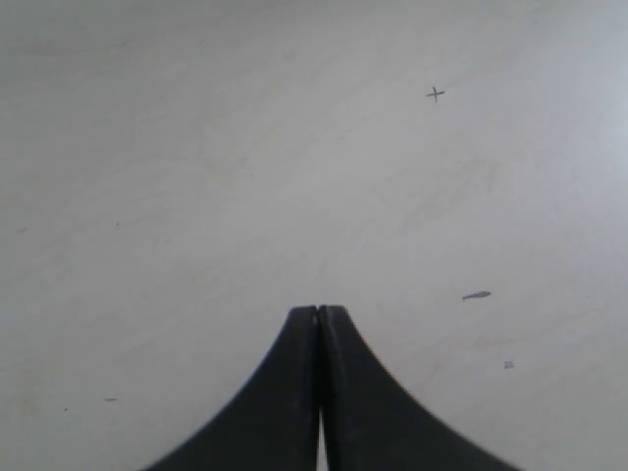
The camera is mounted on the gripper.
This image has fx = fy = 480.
[request] Hey, which is nearer the camera, the spot at pixel 205,178 or the spot at pixel 126,421?
[reply] spot at pixel 126,421
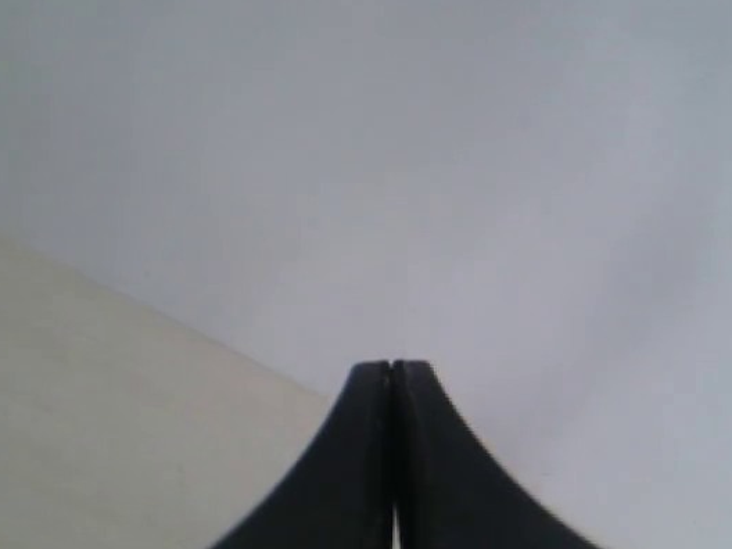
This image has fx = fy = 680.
[request] Hey, which is nearer the camera, the spot at pixel 520,106 or the spot at pixel 567,481?
[reply] spot at pixel 520,106
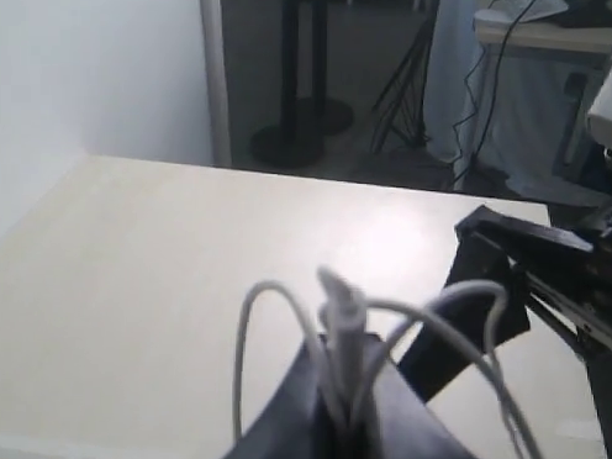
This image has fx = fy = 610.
[request] Hey, which is nearer the camera, the spot at pixel 468,84 or the spot at pixel 58,275?
[reply] spot at pixel 58,275
